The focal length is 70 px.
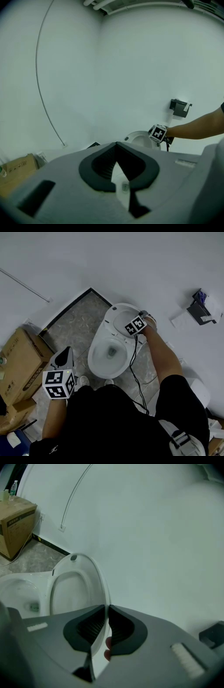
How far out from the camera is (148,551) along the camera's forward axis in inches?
13.91

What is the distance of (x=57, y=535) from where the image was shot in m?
0.644

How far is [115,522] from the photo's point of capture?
25.39 inches

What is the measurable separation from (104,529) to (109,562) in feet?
1.518

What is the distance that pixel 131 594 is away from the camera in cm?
34.0

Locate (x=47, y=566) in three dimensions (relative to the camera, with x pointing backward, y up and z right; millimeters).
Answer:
(-647, 127, -836)

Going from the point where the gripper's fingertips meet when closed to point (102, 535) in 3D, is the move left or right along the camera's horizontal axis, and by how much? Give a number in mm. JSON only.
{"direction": "left", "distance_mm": 109}

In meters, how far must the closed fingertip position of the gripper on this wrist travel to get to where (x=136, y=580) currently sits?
0.281

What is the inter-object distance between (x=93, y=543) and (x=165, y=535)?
82.9 cm

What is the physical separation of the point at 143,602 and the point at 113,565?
35.8 cm

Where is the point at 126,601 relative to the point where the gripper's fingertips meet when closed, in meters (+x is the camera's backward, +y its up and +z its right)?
(-0.235, -0.087, 0.092)

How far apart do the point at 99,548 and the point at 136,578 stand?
29.99 inches

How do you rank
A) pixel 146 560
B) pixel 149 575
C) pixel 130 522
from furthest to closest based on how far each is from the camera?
pixel 130 522, pixel 146 560, pixel 149 575

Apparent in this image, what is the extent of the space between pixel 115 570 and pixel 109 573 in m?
0.066

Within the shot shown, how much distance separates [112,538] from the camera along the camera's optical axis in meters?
0.751

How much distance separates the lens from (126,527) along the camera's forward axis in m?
0.609

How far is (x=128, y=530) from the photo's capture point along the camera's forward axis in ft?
1.902

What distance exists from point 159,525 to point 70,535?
3.151ft

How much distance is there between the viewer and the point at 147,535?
0.390m

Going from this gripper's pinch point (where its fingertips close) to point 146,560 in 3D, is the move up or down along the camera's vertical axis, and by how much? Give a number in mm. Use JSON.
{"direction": "up", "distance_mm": 137}

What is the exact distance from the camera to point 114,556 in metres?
0.570

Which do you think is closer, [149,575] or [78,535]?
[149,575]

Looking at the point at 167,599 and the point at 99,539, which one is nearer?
the point at 167,599

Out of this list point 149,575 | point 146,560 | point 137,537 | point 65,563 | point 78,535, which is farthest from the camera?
point 78,535

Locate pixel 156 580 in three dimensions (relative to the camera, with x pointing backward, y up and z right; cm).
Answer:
(-27.2, -2.1, 20.4)

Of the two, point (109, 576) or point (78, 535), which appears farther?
point (78, 535)

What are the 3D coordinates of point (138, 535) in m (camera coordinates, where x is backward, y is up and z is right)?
(-0.452, 0.314, 0.213)
